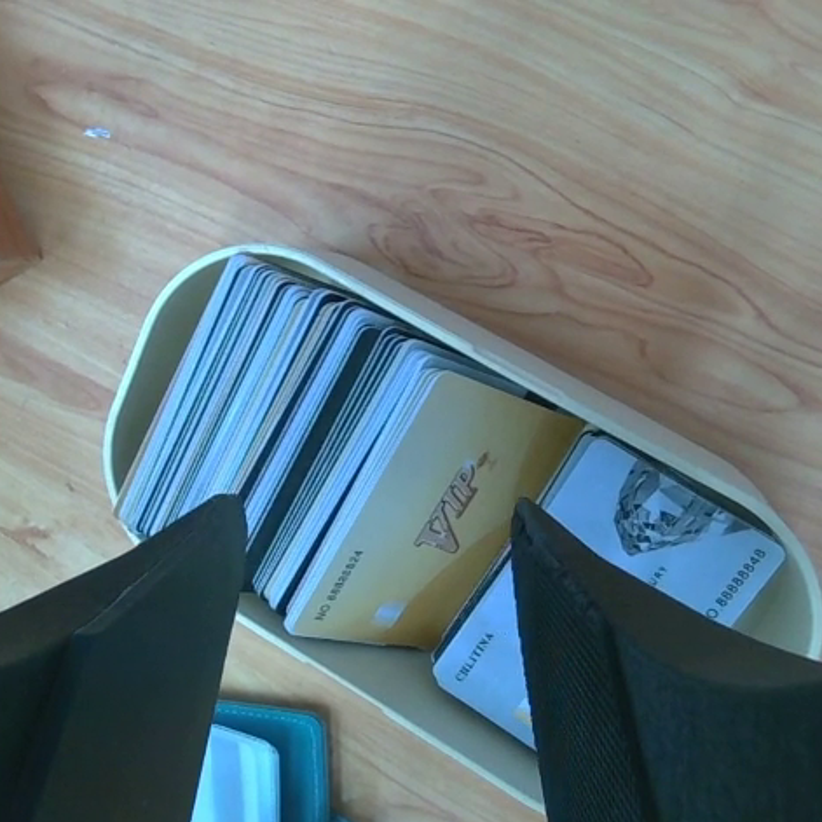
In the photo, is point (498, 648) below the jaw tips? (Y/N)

Y

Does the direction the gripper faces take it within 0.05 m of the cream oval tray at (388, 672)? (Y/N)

N

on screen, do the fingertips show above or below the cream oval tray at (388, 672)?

above

